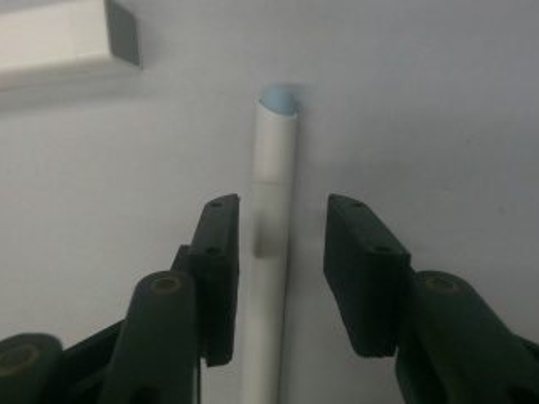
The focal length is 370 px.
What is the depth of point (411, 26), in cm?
10.5
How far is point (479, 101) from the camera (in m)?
0.104
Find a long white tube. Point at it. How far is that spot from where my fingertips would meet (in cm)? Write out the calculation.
Where the fingertips would meet: at (273, 223), depth ≈ 11.2 cm
Long white tube: at (275, 137), depth ≈ 10.9 cm
Forward = object depth - fingertip depth = 10.9 - 11.2 = -0.3 cm
Right of the fingertips ≈ 0.0 cm
Down from the fingertips ≈ -2.6 cm
Distance = sqrt(forward^2 + right^2 + down^2) = sqrt((-0.3)^2 + 0.0^2 + (-2.6)^2) = 2.6 cm
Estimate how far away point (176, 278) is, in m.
0.065
